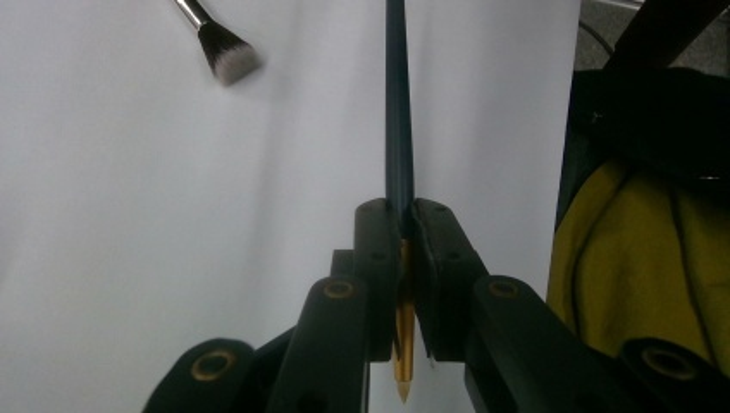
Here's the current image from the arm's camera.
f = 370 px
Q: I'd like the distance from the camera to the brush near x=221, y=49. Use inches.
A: Estimated at 7.5 in.
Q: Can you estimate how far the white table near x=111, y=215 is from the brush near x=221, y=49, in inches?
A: About 4.0 in.
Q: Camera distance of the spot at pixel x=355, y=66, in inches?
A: Somewhere near 8.4 in.
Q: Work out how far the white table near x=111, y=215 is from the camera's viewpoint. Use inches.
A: 7.2 in or so.
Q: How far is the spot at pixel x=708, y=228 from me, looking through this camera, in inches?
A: Close to 8.9 in.
